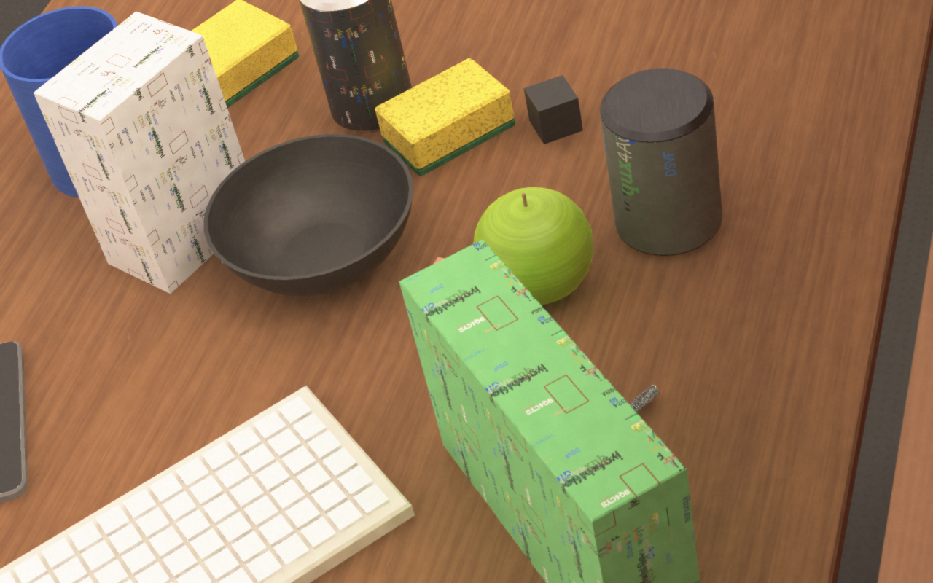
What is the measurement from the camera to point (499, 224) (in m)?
1.092

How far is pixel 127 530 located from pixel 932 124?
1.858 m

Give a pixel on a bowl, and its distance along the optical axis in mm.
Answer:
(310, 213), 1227 mm

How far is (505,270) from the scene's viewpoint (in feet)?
3.104

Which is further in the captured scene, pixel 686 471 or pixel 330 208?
pixel 330 208

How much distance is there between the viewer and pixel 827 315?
3.554 feet

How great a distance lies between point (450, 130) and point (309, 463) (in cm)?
30.8

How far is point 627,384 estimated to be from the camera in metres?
1.069

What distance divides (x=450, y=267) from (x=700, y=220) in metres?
0.239

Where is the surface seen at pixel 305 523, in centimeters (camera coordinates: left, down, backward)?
(9.7, 14.0, -101.1)

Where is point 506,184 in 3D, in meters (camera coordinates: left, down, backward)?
(-0.030, -0.079, -1.225)

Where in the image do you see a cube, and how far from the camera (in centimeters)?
(553, 109), 123.0 centimeters

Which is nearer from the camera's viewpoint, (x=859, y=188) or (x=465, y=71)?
(x=859, y=188)

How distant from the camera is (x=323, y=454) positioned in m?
1.047

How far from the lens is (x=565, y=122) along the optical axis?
1.242 metres

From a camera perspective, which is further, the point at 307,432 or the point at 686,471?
the point at 307,432

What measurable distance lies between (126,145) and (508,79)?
33.2 centimetres

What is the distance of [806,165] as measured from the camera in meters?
1.187

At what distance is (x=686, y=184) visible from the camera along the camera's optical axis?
3.598ft
